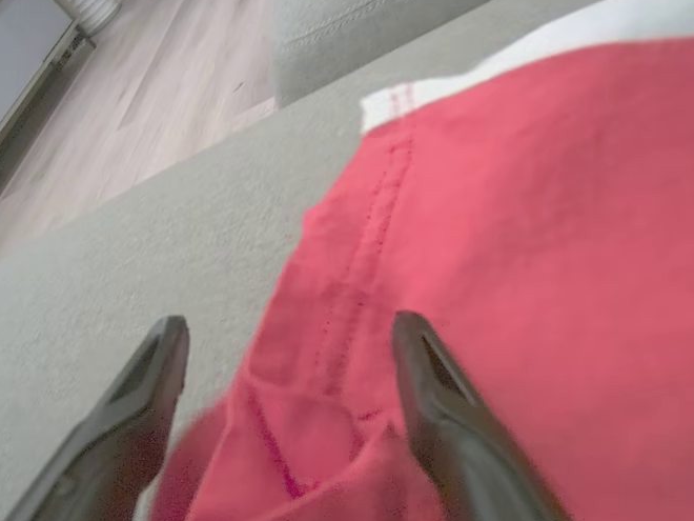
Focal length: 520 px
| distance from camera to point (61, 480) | 6.5 centimetres |
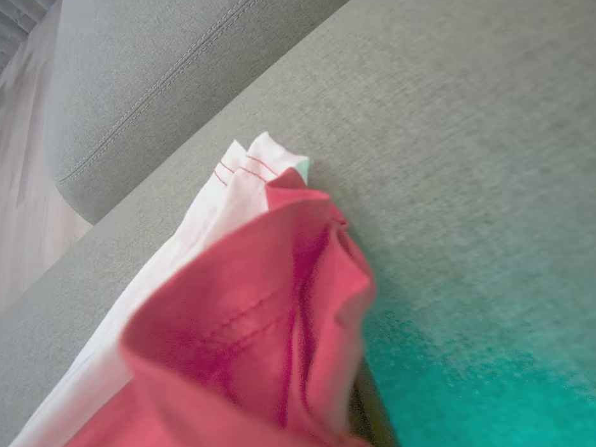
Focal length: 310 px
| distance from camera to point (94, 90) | 35.2 centimetres |
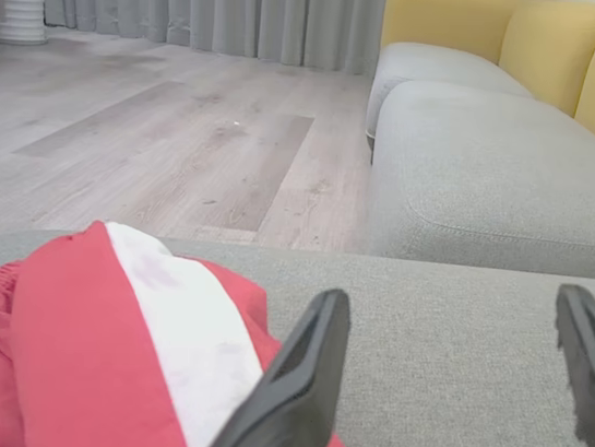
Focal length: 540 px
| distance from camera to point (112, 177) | 161.6 centimetres |
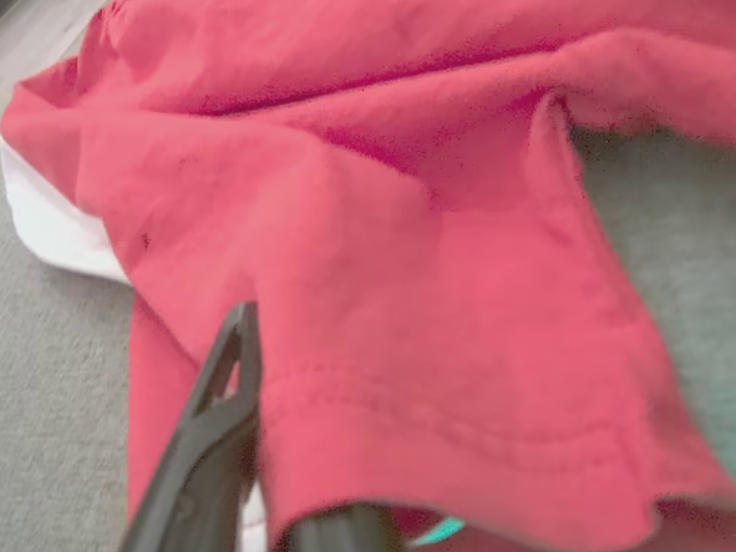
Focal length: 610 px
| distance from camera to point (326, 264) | 9.7 centimetres |
